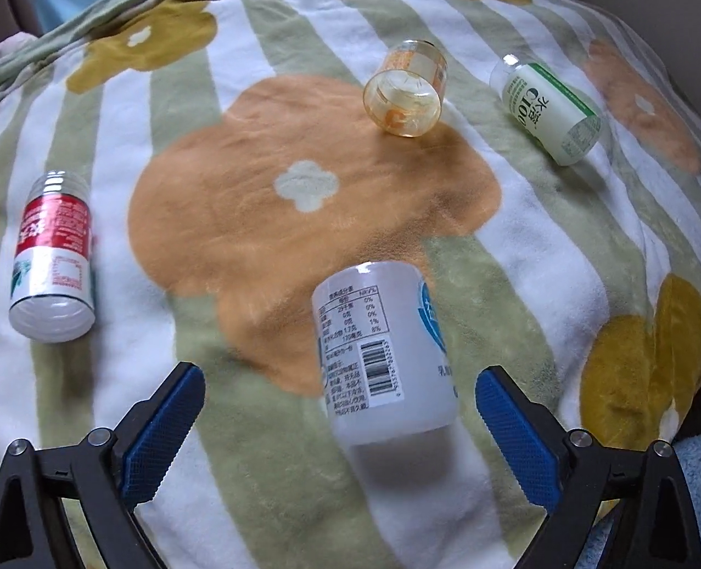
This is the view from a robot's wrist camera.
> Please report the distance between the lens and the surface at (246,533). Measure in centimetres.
I'd estimate 14.3 centimetres.
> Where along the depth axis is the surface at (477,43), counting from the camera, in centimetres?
Estimated at 34.2 centimetres.
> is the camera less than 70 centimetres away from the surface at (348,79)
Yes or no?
Yes.
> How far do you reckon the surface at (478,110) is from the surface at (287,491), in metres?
Approximately 0.350 metres.
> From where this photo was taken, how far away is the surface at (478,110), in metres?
That's 0.285 metres.
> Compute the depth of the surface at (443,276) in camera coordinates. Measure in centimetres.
That's 21.1 centimetres.
